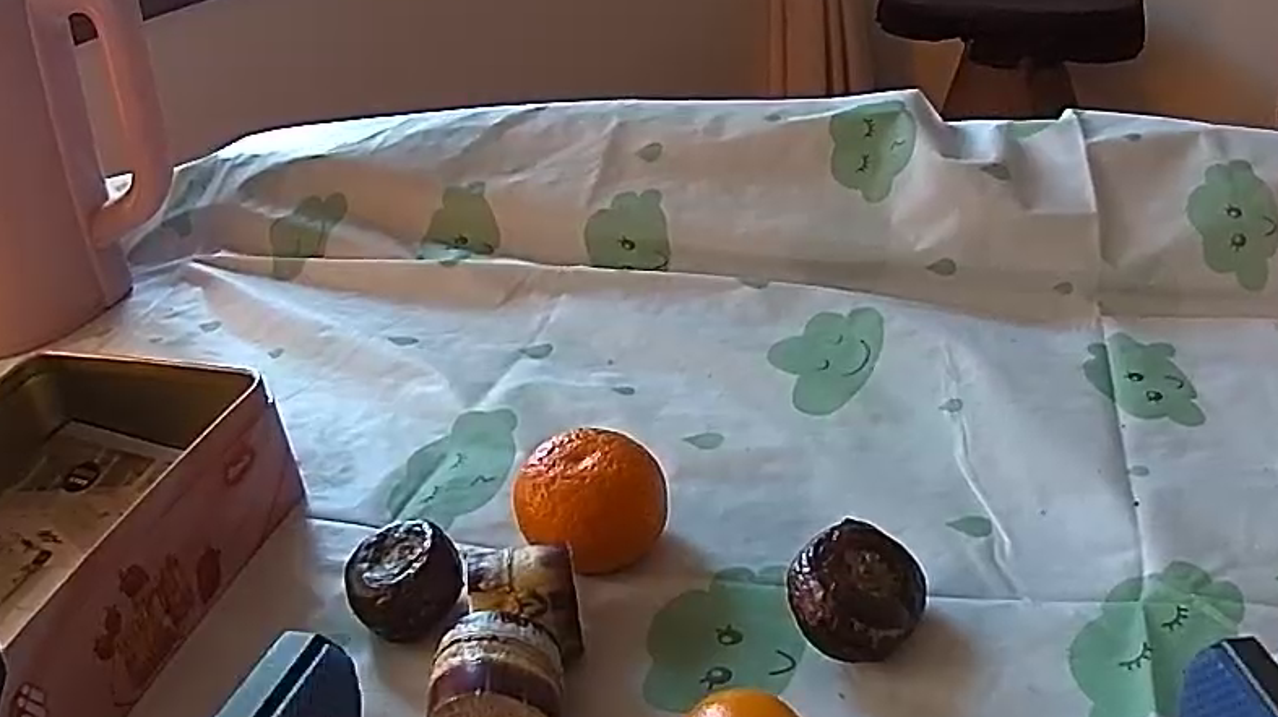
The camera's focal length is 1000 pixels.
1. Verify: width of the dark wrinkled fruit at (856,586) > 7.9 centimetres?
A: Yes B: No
B
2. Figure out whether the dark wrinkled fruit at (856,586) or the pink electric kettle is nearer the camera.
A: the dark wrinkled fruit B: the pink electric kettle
A
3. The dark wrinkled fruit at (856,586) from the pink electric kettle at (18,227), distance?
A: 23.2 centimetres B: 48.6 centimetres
B
